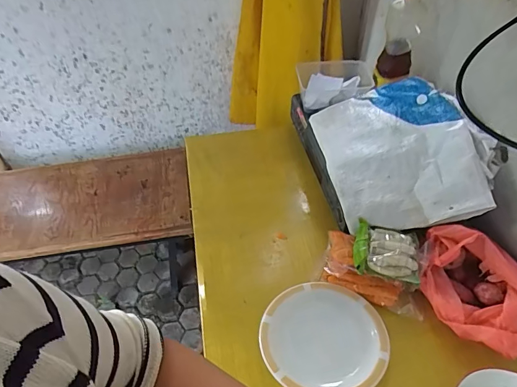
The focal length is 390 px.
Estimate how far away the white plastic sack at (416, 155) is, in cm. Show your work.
Endpoints: (338, 198), (496, 141)
True span ≈ 34.3 cm
Apparent span = √((496 − 338)² + (198 − 141)²) = 168 px
Distance = focal length × true span / apparent span = 390 × 34.3 / 168 = 79.6 cm
